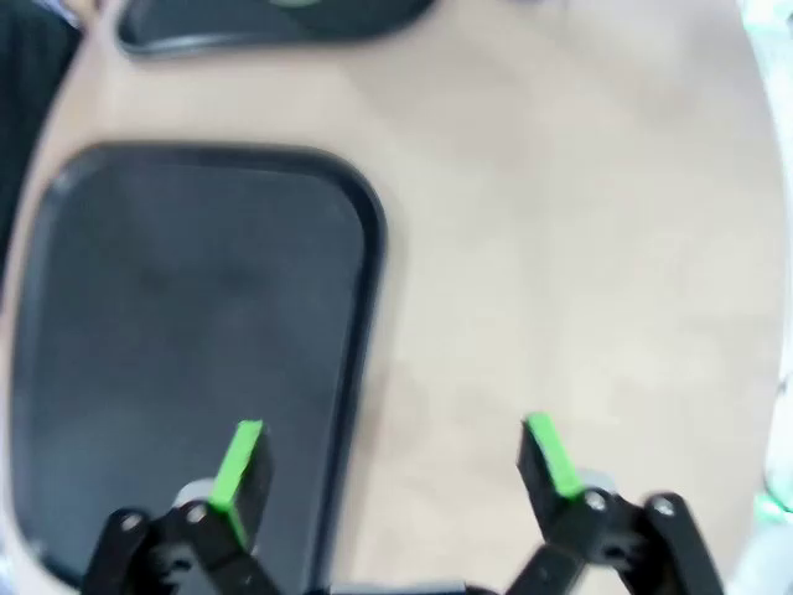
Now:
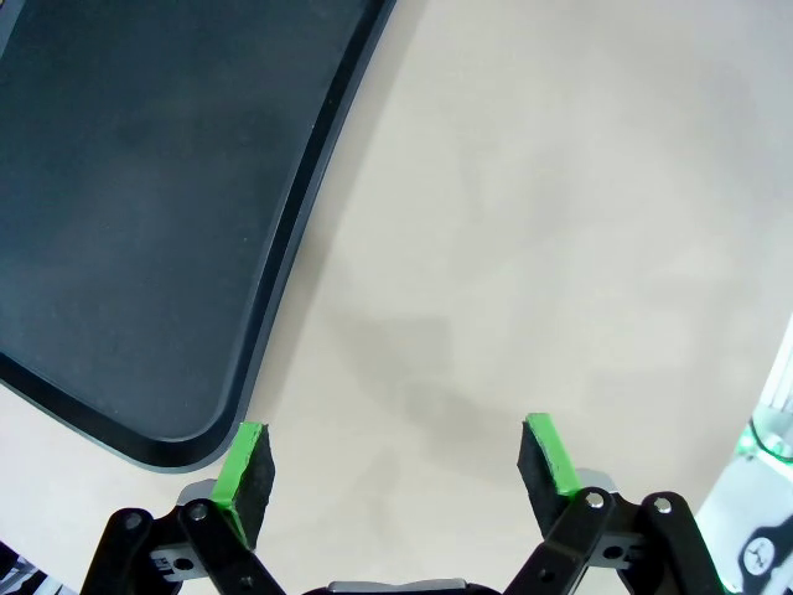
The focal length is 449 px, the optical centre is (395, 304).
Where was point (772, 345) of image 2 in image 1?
[762, 458]
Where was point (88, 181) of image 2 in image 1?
[150, 460]
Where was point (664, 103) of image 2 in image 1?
[626, 302]
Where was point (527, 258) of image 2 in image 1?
hidden
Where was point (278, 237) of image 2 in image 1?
[325, 499]
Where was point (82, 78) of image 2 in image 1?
[120, 368]
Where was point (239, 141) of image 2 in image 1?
[276, 428]
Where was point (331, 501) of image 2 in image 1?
out of view
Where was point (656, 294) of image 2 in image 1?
[644, 466]
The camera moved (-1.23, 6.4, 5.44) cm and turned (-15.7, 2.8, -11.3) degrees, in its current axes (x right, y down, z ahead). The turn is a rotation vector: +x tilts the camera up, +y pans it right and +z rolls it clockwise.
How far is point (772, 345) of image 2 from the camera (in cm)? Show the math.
Same point in image 1: (762, 458)
Lens distortion: too large to triangulate
Estimated depth ≈ 21.7 cm
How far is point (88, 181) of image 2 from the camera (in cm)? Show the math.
Same point in image 1: (150, 460)
Lens distortion: too large to triangulate
Estimated depth ≈ 19.7 cm
